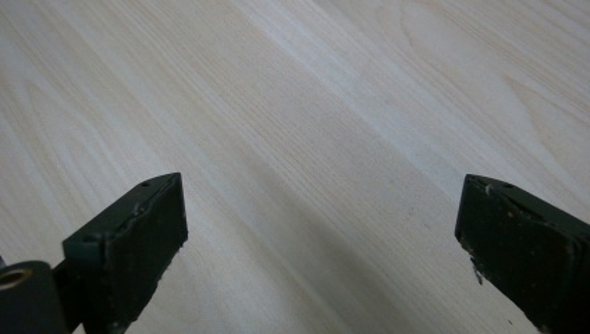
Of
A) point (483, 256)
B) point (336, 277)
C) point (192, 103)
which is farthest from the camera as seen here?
point (192, 103)

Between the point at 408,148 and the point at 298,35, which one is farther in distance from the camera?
the point at 298,35

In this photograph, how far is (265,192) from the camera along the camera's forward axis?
156 millimetres

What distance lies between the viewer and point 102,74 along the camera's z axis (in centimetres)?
18.2

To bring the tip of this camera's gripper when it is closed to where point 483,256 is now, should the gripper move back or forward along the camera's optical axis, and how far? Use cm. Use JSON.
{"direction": "back", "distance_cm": 3.2}

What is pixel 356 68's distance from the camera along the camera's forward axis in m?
0.168

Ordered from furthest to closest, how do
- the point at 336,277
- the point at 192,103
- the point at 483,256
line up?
the point at 192,103 → the point at 336,277 → the point at 483,256

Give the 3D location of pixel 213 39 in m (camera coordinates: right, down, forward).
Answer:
(-0.049, -0.076, 0.181)

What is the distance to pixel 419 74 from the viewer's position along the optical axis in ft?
0.537

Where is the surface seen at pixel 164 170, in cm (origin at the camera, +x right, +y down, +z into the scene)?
(-7.0, 0.2, 16.3)

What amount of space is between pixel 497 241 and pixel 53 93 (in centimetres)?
23.3

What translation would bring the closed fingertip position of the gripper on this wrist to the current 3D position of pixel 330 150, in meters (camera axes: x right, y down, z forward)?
(0.010, -0.015, 0.046)

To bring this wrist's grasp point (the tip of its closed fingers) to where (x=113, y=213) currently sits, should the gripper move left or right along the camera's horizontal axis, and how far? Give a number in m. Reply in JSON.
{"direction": "left", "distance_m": 0.050}

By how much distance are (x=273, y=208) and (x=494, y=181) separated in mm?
99

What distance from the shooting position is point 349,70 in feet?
0.551

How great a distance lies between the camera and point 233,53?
177 millimetres

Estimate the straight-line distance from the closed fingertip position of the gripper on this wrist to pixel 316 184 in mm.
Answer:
42

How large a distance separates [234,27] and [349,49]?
2.78 inches

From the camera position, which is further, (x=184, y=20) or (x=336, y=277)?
(x=184, y=20)

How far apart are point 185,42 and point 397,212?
0.510 feet

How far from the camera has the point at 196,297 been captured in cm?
14.6

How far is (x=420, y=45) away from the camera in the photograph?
0.168 m

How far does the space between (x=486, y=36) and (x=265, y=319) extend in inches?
7.40

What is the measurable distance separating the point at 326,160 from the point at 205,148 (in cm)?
6.6

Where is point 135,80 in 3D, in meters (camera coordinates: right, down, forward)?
(-0.094, -0.052, 0.179)

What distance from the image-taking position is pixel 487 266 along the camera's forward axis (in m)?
0.079
